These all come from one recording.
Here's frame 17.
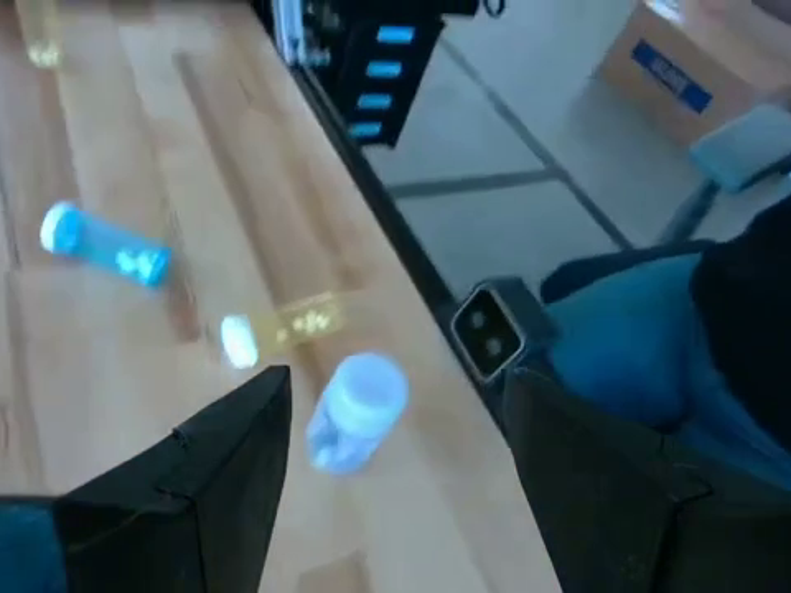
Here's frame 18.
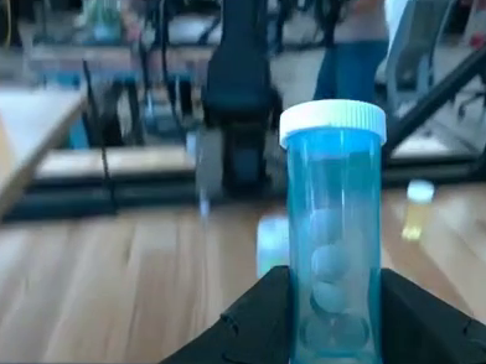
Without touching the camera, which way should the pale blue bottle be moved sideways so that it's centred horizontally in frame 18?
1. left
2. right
1
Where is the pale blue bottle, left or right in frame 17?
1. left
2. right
1
